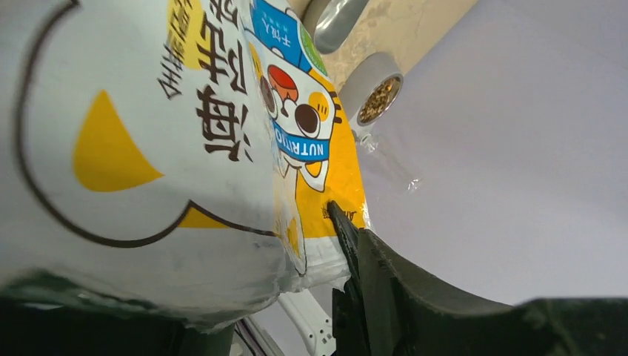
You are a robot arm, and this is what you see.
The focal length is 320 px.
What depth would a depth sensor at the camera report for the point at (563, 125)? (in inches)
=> 27.6
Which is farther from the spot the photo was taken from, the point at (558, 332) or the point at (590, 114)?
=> point at (590, 114)
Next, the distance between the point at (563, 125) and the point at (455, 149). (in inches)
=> 9.2
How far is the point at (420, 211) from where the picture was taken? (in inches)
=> 29.8
